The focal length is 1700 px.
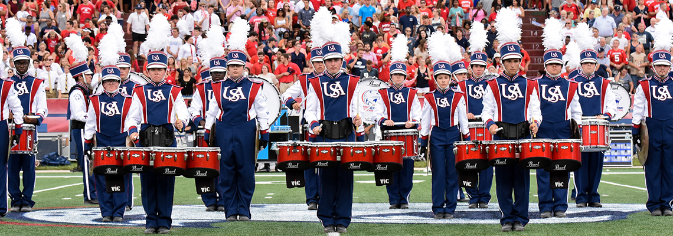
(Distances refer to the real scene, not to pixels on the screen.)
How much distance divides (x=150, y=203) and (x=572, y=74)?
27.0ft

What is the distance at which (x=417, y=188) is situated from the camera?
2775 centimetres

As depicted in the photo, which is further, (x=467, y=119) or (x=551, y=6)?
(x=551, y=6)

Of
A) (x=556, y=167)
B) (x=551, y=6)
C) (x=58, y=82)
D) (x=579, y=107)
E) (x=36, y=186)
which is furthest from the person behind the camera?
(x=551, y=6)

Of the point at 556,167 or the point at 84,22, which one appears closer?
the point at 556,167

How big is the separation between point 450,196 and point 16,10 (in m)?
30.4

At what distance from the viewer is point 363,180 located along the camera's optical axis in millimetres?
31422

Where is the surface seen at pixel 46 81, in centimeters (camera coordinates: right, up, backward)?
(-684, 86, -4022)

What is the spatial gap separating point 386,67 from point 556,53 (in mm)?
21010

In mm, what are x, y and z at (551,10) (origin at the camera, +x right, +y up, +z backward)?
(6070, 3031, -48187)

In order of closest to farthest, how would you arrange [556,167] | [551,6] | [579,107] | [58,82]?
[556,167] → [579,107] → [58,82] → [551,6]

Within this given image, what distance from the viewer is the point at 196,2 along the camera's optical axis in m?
47.4

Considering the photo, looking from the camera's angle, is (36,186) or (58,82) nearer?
(36,186)

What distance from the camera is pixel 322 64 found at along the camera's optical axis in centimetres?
1984

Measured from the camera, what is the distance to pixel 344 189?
54.9 feet

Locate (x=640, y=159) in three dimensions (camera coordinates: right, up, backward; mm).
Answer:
(3625, -490, -20328)

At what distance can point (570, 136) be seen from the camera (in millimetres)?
18891

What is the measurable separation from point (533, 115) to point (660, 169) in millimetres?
4221

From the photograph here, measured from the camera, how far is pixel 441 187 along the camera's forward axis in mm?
20125

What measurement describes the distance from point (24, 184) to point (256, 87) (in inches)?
166

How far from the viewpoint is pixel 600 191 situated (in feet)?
86.9

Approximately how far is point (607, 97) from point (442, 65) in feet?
8.20

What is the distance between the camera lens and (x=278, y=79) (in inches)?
1533
